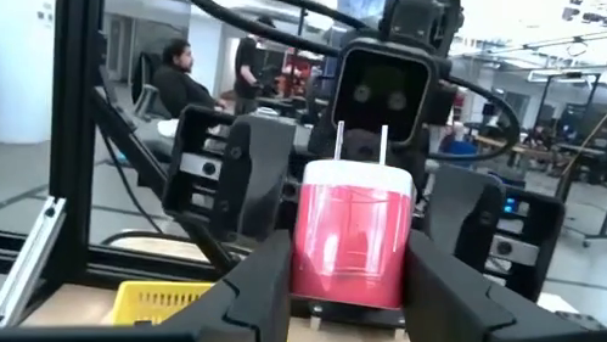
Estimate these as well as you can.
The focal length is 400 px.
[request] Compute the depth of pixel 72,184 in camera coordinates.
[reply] It's about 44.4 centimetres away.
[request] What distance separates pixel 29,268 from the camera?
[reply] Pixel 29,268 sits about 40.2 centimetres away.
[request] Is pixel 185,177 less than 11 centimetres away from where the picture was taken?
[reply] No.
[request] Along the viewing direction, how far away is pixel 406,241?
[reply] The camera is 9.7 centimetres from pixel 406,241.
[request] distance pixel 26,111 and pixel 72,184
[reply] It's about 352.3 centimetres.
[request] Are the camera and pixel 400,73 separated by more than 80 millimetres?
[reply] Yes.
